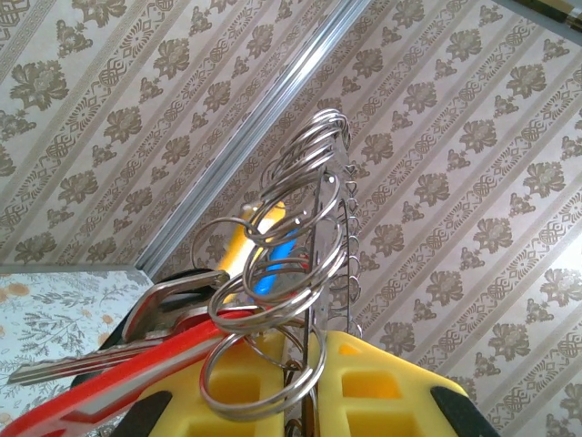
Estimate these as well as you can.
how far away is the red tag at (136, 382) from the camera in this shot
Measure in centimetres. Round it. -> 8 cm
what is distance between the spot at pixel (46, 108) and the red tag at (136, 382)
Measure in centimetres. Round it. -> 54 cm
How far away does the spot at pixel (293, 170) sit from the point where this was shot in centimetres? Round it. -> 10 cm
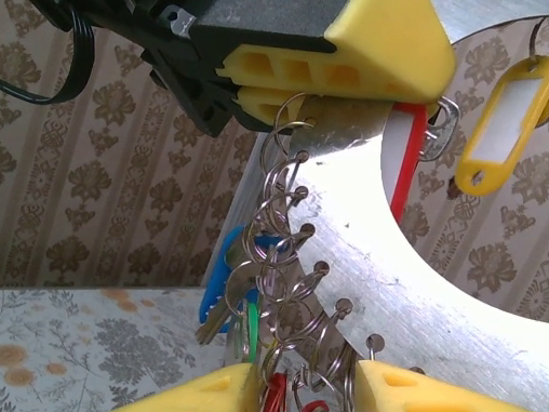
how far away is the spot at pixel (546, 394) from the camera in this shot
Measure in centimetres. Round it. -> 8 cm
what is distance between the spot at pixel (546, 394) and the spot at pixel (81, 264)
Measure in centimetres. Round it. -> 79 cm
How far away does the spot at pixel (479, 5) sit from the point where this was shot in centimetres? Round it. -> 12 cm
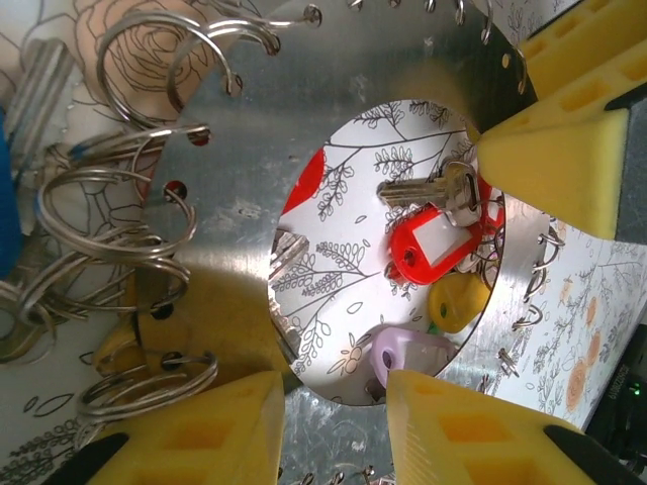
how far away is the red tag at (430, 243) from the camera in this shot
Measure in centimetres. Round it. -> 14 cm
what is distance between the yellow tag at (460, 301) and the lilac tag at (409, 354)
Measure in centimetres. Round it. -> 3 cm
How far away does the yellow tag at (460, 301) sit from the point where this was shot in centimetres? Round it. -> 14 cm
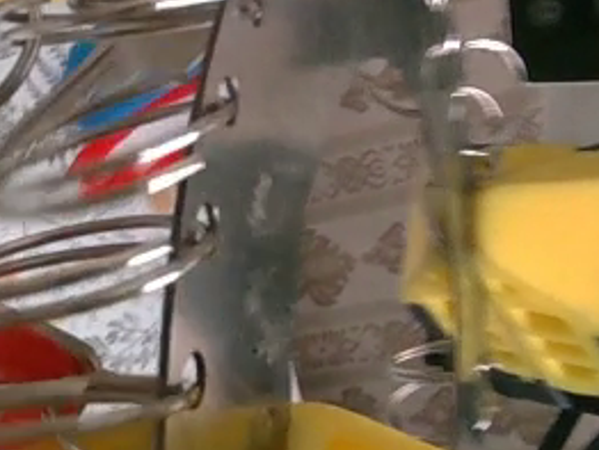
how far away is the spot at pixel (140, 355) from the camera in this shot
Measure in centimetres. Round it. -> 52 cm
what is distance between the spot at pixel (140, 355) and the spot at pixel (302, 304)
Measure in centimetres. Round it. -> 28 cm
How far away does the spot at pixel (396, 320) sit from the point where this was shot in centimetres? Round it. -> 76 cm
